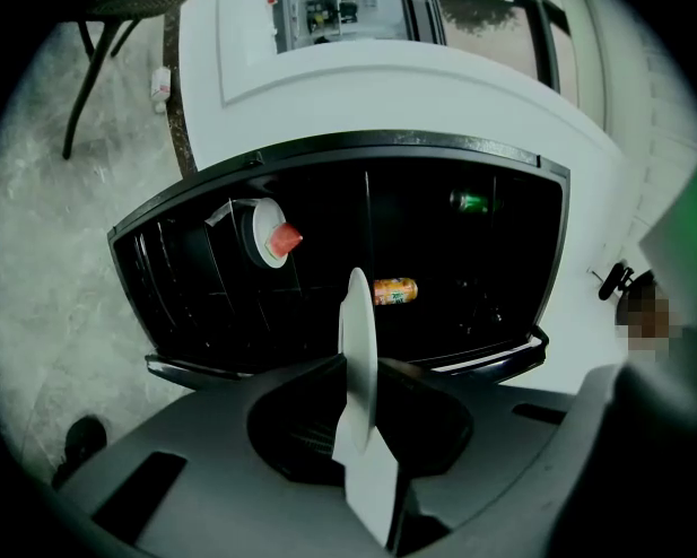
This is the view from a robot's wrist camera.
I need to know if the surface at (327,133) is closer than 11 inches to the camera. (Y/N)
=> Y
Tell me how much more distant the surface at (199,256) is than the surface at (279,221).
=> 3.7 inches
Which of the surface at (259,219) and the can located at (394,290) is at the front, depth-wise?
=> the surface at (259,219)
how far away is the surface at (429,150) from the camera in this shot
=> 5.9 inches
